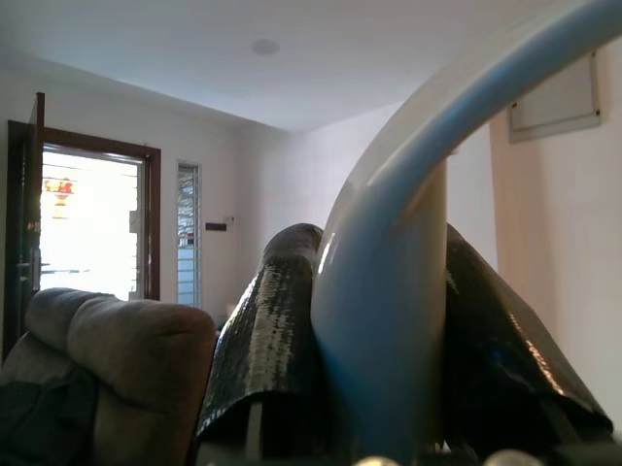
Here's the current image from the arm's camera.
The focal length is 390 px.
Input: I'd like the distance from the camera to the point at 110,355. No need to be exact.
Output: 94 cm.
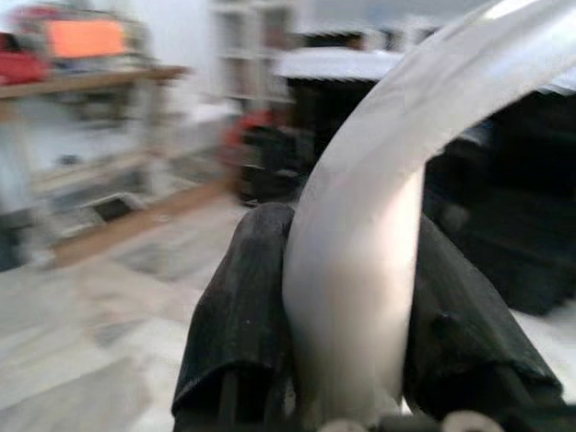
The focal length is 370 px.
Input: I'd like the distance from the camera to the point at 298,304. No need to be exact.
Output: 6 cm.
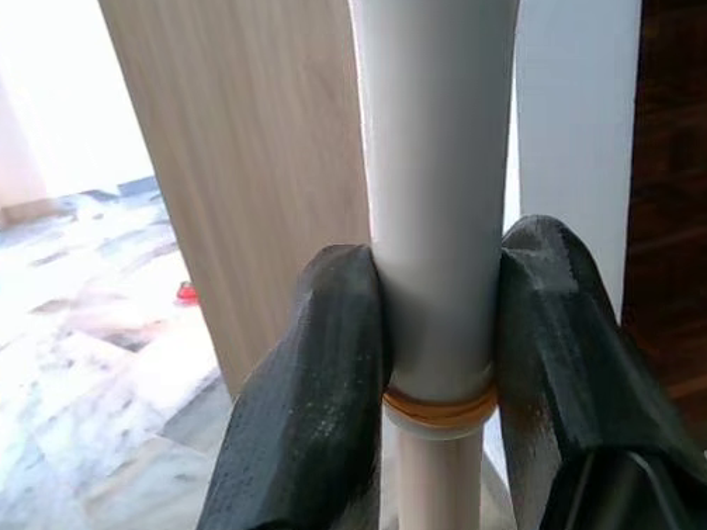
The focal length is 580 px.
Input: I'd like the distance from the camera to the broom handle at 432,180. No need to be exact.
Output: 7 cm.
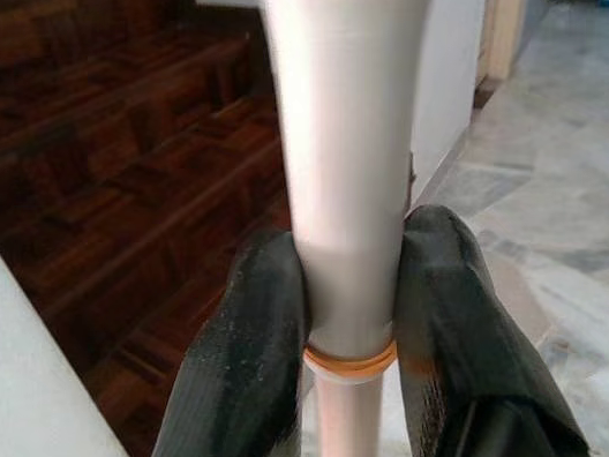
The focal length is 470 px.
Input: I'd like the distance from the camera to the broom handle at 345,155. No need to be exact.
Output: 7 cm.
